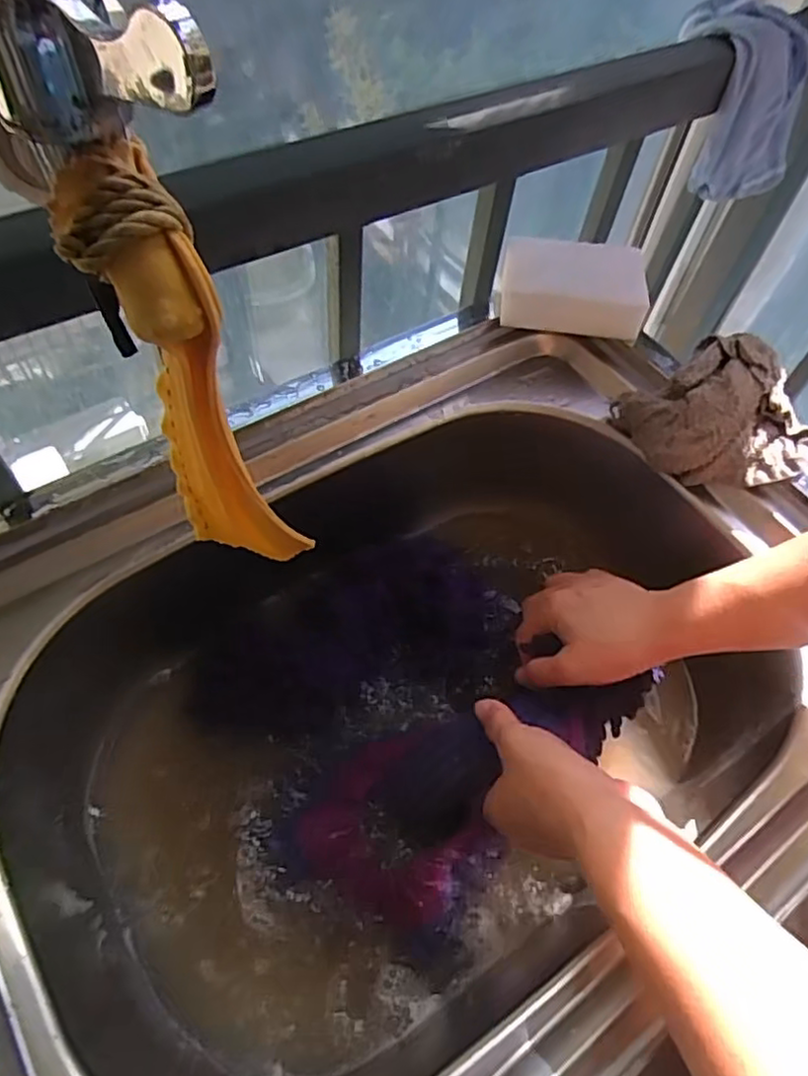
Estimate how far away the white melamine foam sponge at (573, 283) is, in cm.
50.0
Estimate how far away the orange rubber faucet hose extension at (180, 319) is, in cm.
21.1
